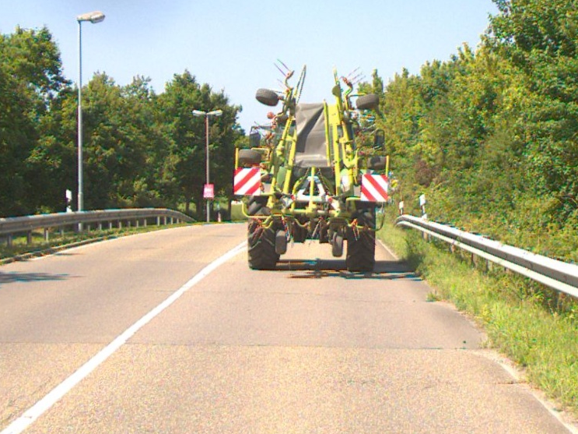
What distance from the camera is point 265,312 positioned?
15.4m

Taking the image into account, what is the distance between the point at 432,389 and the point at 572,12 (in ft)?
39.6

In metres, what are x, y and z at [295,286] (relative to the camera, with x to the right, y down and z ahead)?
(0.10, 1.02, 19.61)

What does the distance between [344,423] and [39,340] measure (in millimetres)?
5034

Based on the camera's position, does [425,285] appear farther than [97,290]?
Yes

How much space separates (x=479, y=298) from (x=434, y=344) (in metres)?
3.82

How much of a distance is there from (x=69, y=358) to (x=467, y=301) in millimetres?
6622

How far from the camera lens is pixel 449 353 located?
11770 mm

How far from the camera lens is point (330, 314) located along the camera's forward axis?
49.9 feet

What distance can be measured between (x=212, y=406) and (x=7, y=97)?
119 feet

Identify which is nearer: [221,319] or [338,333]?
[338,333]

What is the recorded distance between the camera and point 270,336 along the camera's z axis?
1290cm

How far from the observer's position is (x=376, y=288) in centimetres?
1954

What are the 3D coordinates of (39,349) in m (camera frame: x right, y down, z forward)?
(-2.31, 1.17, 11.74)

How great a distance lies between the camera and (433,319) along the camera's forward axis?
14847 mm

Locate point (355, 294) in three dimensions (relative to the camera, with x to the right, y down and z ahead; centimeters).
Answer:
(97, 107, 1832)

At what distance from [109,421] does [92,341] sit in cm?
418

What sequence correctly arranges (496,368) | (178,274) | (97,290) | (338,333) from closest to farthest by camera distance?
(496,368) → (338,333) → (97,290) → (178,274)

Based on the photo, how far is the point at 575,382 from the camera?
9.34 meters

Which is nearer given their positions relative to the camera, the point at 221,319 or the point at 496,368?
the point at 496,368

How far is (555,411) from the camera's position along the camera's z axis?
8.80 metres

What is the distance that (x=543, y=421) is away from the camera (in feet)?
27.4

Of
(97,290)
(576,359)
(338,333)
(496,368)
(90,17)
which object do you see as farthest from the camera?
(90,17)
